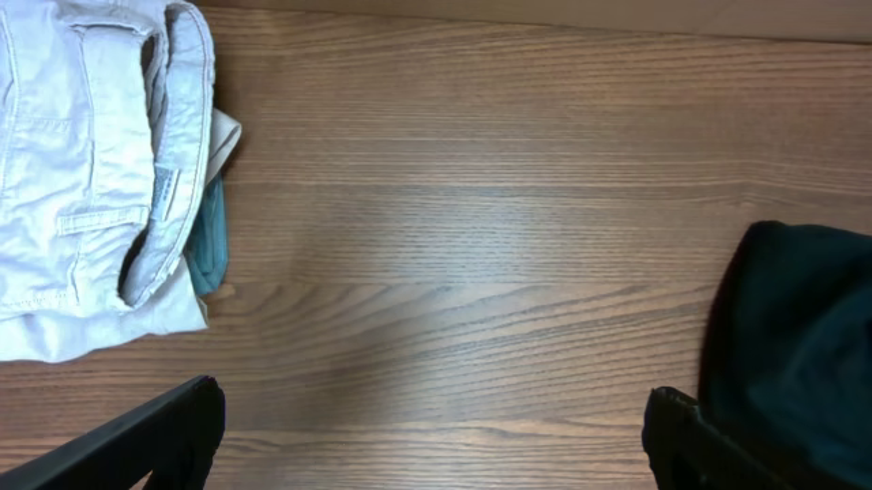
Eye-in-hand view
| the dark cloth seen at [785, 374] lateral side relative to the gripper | Right |
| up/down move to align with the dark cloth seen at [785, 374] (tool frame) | Down 19.9 centimeters |
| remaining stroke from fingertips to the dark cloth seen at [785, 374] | 22.6 centimeters |
